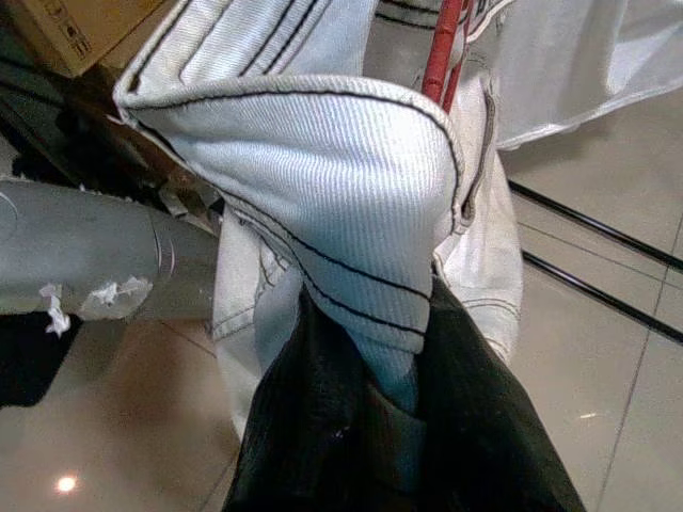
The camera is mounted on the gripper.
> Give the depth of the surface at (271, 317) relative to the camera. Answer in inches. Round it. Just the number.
5
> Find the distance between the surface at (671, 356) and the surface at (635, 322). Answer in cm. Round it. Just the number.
8
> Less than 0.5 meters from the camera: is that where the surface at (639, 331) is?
no
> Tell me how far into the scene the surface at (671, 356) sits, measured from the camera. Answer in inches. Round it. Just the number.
30
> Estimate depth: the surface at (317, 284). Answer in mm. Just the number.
64
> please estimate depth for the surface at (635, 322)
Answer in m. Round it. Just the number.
0.78
